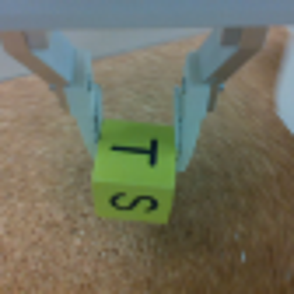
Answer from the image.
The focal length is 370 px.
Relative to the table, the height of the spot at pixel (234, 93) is 0 millimetres.
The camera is 214 millimetres above the table.
